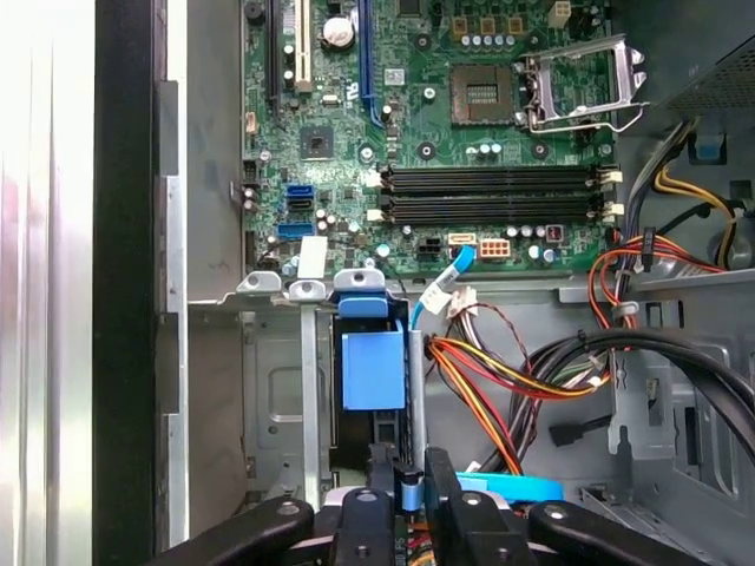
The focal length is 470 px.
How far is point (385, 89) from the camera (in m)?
0.314
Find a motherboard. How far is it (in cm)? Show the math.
Location: (389, 146)
Edge pixels: (244, 137), (612, 137)
Span in the image = 612 - 244 = 368 px
Real span ~ 24.7 cm
Depth = focal length * real span / span in the image = 470 * 24.7 / 368 = 31.5 cm
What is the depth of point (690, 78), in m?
0.250
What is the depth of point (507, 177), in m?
0.306
